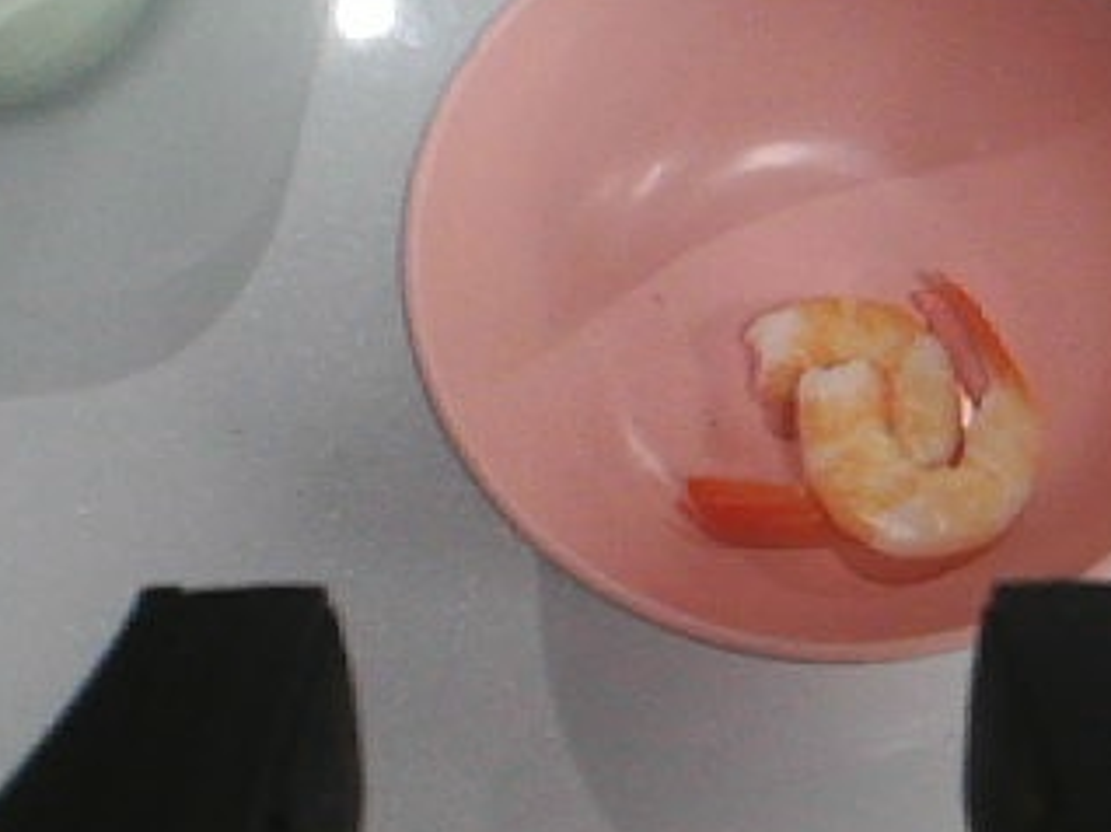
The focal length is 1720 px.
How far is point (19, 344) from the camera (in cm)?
33.6
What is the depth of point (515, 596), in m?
0.312
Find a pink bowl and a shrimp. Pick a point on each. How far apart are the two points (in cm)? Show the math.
Pink bowl: at (784, 89), depth ≈ 32.0 cm
Shrimp: at (906, 501), depth ≈ 29.0 cm
Difference across the image ≈ 7.4 cm
Depth difference = 32.0 - 29.0 = 3.0 cm
Total distance = sqrt(difference across the image^2 + depth difference^2) = sqrt(7.4^2 + 3.0^2) = 8.0 cm
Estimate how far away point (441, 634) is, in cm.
31.0
